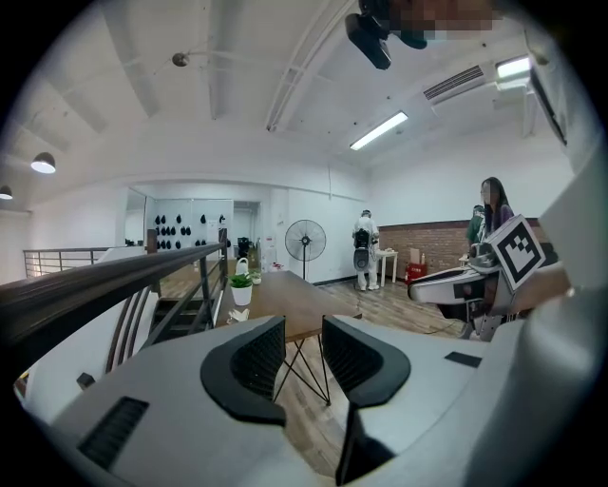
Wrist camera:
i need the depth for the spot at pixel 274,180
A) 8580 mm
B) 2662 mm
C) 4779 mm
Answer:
B
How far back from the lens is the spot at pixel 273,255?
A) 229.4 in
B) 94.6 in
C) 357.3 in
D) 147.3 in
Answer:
D
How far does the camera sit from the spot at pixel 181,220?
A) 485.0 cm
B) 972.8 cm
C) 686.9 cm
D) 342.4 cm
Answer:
D
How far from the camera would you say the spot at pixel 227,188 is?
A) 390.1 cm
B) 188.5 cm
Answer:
A
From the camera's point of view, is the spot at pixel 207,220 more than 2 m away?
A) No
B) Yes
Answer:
B
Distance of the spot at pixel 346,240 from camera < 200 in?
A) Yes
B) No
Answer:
A
